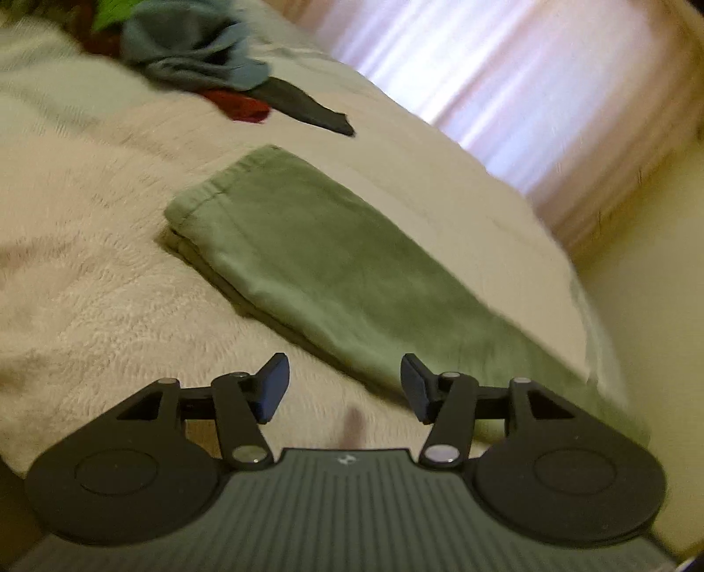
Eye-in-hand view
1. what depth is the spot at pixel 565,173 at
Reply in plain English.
1.5 m, roughly.
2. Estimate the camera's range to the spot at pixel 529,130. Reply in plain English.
Roughly 1.4 m.
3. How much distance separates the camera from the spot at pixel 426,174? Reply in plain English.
Depth: 0.6 m.
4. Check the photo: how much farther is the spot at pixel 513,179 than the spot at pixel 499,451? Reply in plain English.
The spot at pixel 513,179 is 1.5 m farther back.
